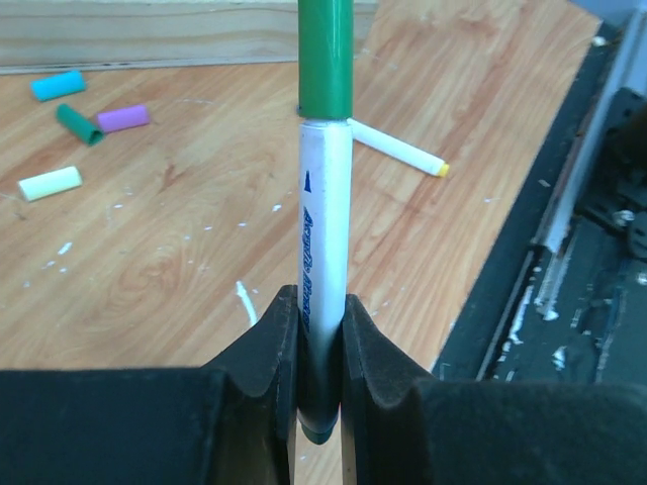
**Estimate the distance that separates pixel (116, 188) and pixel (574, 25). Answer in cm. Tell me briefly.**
The vector from pixel (116, 188) to pixel (574, 25) has a length of 53.2cm.

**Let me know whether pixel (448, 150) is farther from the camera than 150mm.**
Yes

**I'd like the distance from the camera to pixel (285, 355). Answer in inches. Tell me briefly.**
In this image, the depth of pixel (285, 355) is roughly 3.5in.

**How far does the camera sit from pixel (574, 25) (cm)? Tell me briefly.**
Looking through the camera, pixel (574, 25) is about 50.7cm away.

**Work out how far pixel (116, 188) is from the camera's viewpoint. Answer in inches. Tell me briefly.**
The camera sees pixel (116, 188) at a depth of 10.5in.

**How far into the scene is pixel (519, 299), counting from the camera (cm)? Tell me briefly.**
Pixel (519, 299) sits 30.2cm from the camera.

